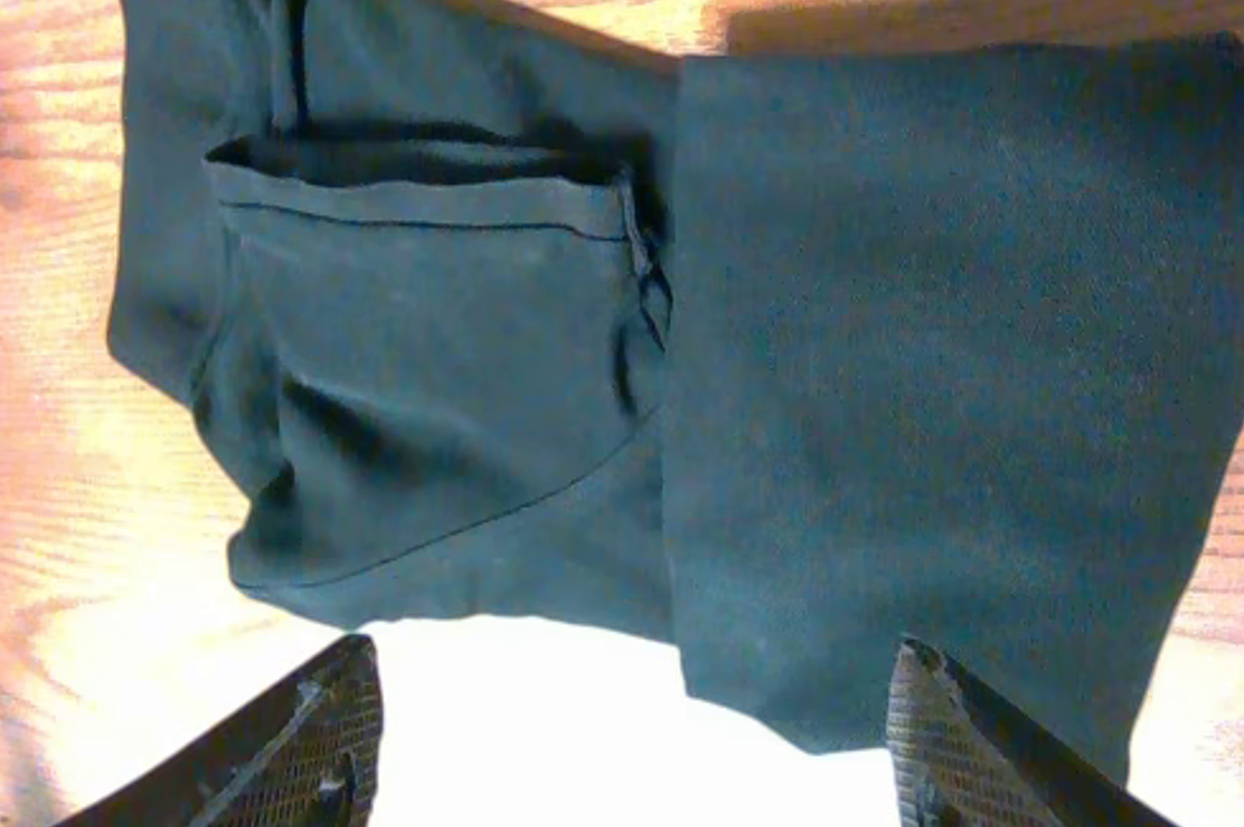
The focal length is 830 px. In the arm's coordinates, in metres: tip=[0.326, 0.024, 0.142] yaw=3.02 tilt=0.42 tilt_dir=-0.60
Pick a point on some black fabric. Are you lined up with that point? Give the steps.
Black fabric: at (552, 282)
Spot straight below the gripper: (810, 451)
Offset right in the image ≈ -0.075 m
Offset up in the image ≈ 0.035 m
Image right, in the arm's axes = (cos(yaw), sin(yaw)) = (cos(3.02), sin(3.02)) = (-0.993, 0.121)
Image up, in the arm's axes = (-sin(yaw), cos(yaw)) = (-0.121, -0.993)
Move = offset right * image right + offset up * image up = -0.075 * (-0.993, 0.121) + 0.035 * (-0.121, -0.993) = (0.070, -0.044) m
Goal = tip + move = (0.326, 0.024) + (0.070, -0.044) = (0.396, -0.020) m
Distance to move = sqrt(0.070^2 + (-0.044)^2) = 0.083 m
Lined up (within 0.02 m)? 0.083 >= 0.02, so no
